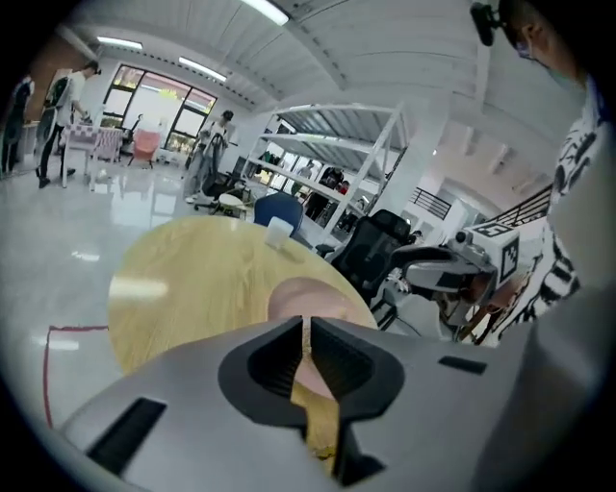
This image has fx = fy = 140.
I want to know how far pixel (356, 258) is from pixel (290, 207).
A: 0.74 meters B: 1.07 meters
A

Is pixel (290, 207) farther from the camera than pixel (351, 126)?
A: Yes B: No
B

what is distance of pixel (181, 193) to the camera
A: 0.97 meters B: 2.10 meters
B

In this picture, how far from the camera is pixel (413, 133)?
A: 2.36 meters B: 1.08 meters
B

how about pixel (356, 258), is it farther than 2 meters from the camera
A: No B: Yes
A

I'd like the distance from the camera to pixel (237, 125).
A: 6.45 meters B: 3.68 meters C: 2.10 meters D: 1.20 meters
B

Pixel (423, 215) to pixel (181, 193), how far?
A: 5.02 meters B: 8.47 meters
B

